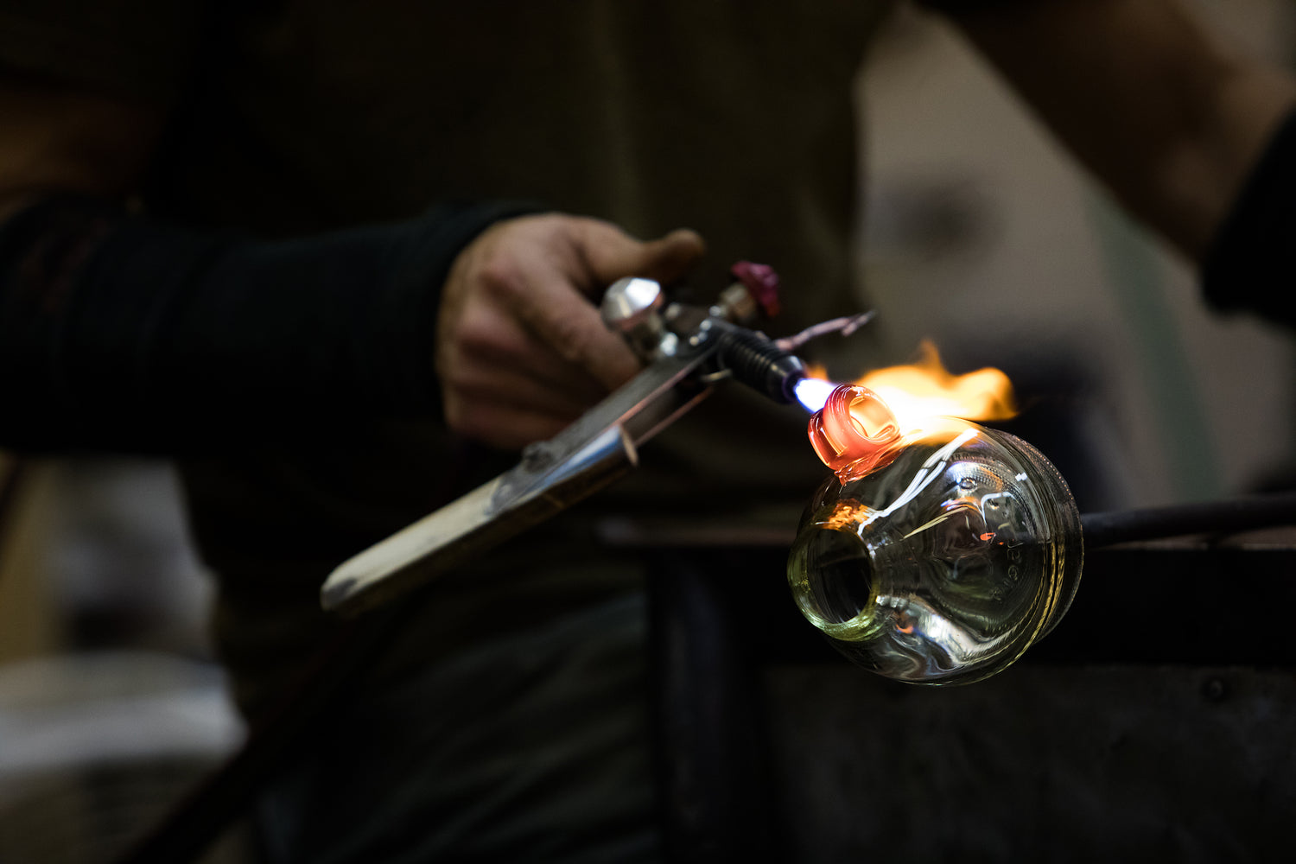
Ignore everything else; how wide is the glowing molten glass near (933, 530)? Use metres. Approx. 0.113m
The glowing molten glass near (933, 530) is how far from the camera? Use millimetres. Approx. 505mm
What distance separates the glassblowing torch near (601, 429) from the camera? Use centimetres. Approx. 59.6cm
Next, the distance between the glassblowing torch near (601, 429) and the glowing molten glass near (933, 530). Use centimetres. Approx. 16.4cm
